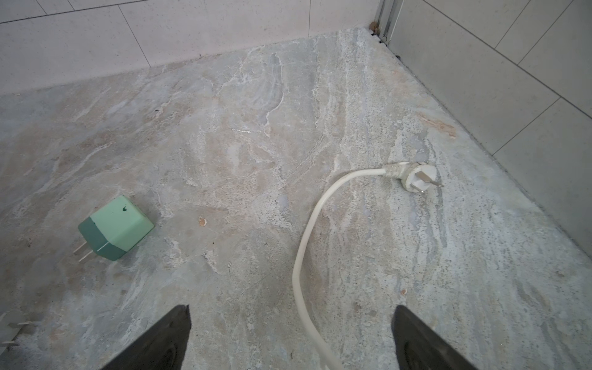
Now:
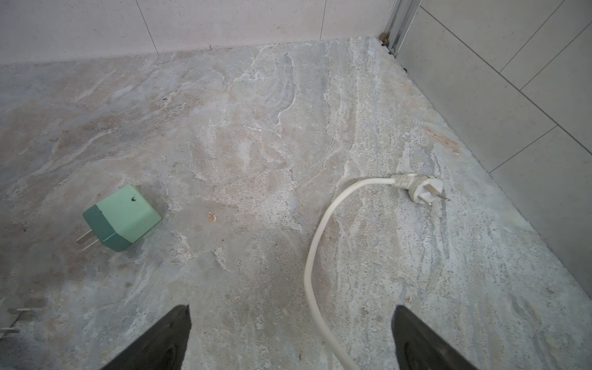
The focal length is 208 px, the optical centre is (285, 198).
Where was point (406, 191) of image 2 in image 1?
[399, 180]
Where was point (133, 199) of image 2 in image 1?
[124, 209]
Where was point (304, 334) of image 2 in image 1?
[295, 332]
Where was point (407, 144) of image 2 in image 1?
[399, 132]
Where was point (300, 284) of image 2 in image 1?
[291, 282]
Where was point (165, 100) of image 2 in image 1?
[156, 111]
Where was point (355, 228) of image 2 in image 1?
[346, 222]
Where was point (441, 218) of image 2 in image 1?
[437, 206]
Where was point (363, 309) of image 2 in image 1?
[355, 304]
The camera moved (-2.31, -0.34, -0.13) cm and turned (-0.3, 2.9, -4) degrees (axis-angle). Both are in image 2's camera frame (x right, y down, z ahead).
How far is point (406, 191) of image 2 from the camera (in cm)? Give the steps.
Same point in image 1: (399, 180)
Lens distortion: small
Without the rotation = (399, 180) rotated by (0.3, -2.9, 4) degrees = (387, 187)
Disparity in x = 387 − 406 = -19 px
Pixels from centre = 387 − 285 = 102 px
Depth = (focal length × move right − pixels from centre × move ahead) ÷ disparity = (208 × (-2.31) − 102 × (-0.13)) ÷ (-19) = (-480.48 − (-13.26)) ÷ (-19) = -467.22 ÷ (-19) = 24.6 cm
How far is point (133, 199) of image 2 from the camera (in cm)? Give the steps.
Same point in image 1: (124, 209)
Lens distortion: small
Without the rotation = (124, 209) rotated by (0.3, -2.9, 4) degrees = (106, 196)
Disparity in x = 106 − 133 = -27 px
Pixels from centre = 106 − 285 = -179 px
Depth = (focal length × move right − pixels from centre × move ahead) ÷ disparity = (208 × (-2.31) − (-179) × (-0.13)) ÷ (-27) = (-480.48 − 23.27) ÷ (-27) = -503.75 ÷ (-27) = 18.7 cm
